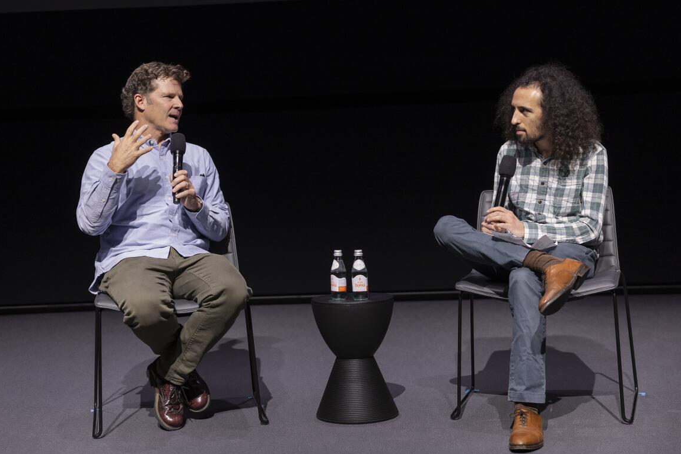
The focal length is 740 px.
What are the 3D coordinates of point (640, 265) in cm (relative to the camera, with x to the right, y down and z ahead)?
(201, 26, 496)

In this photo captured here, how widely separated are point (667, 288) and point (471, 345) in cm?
272

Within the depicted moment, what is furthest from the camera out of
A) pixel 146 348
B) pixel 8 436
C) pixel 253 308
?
pixel 253 308

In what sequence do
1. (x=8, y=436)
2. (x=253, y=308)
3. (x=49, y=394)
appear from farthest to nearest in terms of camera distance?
(x=253, y=308), (x=49, y=394), (x=8, y=436)

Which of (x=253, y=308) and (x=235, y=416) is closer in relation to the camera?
(x=235, y=416)

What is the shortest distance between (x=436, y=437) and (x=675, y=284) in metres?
3.28

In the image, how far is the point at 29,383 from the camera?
3.20 metres

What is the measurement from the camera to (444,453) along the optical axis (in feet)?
7.19

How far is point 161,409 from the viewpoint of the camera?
249 cm

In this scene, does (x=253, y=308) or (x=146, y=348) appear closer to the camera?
(x=146, y=348)

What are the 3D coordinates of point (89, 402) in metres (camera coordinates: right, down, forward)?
(-0.98, 0.68, 2.88)

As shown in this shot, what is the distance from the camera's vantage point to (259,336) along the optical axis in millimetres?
4078

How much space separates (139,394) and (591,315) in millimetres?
2669

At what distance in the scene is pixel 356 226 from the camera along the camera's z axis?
503 cm

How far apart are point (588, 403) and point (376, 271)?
8.32 ft

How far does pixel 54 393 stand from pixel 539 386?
76.6 inches

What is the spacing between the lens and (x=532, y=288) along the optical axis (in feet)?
7.66

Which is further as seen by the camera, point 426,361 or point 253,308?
point 253,308

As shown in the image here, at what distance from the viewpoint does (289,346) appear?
378 centimetres

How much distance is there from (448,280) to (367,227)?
66cm

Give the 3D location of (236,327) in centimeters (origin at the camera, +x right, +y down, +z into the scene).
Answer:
(-61, 59, 431)

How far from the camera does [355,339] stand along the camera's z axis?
2471mm

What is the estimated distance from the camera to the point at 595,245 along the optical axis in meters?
2.62
